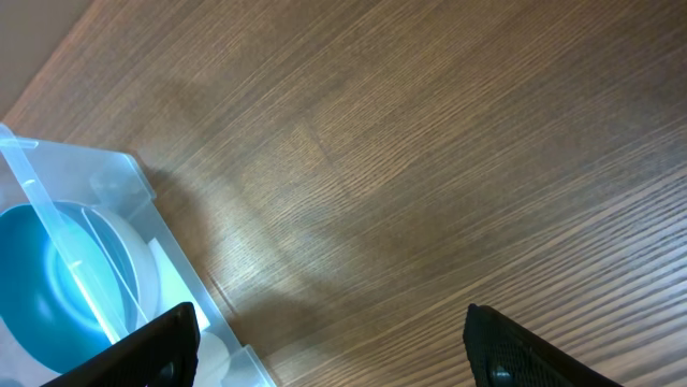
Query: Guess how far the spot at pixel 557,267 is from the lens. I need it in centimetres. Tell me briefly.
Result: The spot at pixel 557,267 sits 29.3 centimetres from the camera.
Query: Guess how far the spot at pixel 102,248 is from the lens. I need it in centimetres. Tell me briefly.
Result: The spot at pixel 102,248 sits 32.3 centimetres from the camera.
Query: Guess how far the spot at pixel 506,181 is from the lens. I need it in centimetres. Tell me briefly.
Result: The spot at pixel 506,181 sits 30.0 centimetres from the camera.
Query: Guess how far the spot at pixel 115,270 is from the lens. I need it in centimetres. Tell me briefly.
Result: The spot at pixel 115,270 sits 32.7 centimetres from the camera.
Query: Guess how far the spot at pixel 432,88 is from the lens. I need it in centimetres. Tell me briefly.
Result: The spot at pixel 432,88 sits 31.2 centimetres from the camera.
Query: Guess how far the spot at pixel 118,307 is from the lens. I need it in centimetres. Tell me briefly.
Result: The spot at pixel 118,307 sits 33.1 centimetres from the camera.
